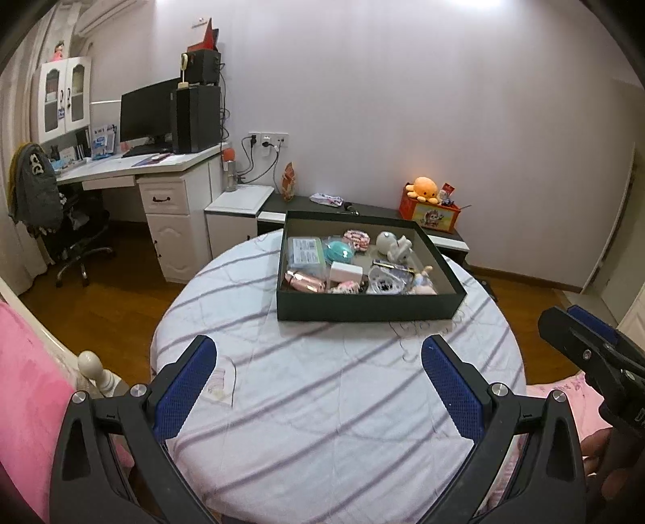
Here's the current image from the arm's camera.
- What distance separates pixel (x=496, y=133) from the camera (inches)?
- 44.3 in
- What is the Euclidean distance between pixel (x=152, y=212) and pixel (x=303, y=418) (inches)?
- 49.3 in
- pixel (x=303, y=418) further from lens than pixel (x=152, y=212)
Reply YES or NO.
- NO
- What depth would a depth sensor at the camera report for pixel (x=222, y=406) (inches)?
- 8.6 in
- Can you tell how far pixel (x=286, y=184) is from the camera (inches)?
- 54.6 in
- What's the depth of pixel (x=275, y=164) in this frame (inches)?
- 55.7 in
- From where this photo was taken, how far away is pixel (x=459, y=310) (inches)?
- 14.6 in
